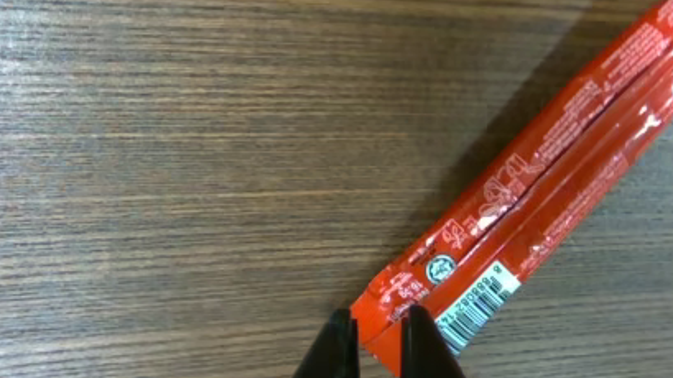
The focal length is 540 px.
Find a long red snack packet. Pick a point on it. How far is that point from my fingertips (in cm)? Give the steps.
Where the fingertips would meet: pixel (378, 336), depth: about 9.5 cm
Long red snack packet: pixel (563, 163), depth: about 13.2 cm
Ahead = object depth - fingertip depth = 13.2 - 9.5 = 3.7 cm
Right of the fingertips: about 4.5 cm
Down from the fingertips: about -3.0 cm
Straight-line distance = sqrt(ahead^2 + right^2 + down^2) = sqrt(3.7^2 + 4.5^2 + (-3.0)^2) = 6.6 cm
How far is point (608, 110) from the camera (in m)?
0.13
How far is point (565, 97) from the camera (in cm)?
13.5
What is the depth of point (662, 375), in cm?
16.8
